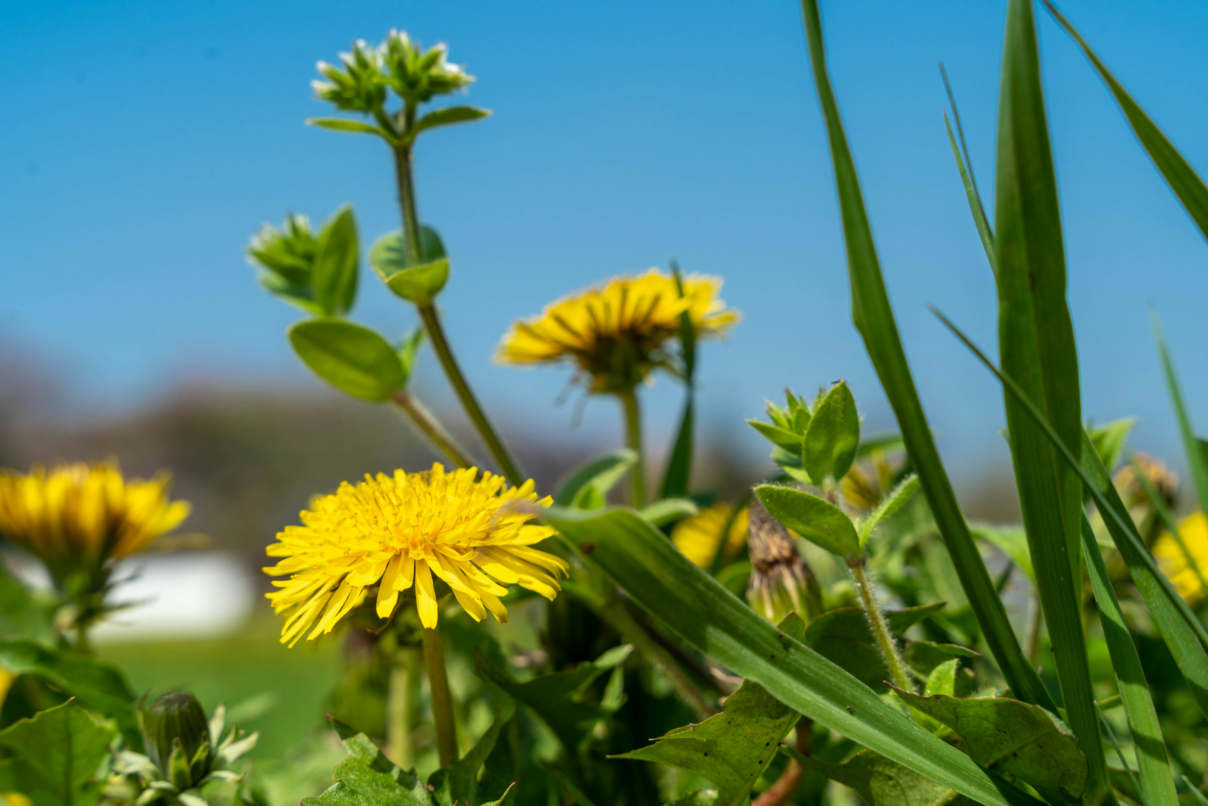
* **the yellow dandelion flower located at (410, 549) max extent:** 33 millimeters.
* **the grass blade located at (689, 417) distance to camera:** 191 millimeters.
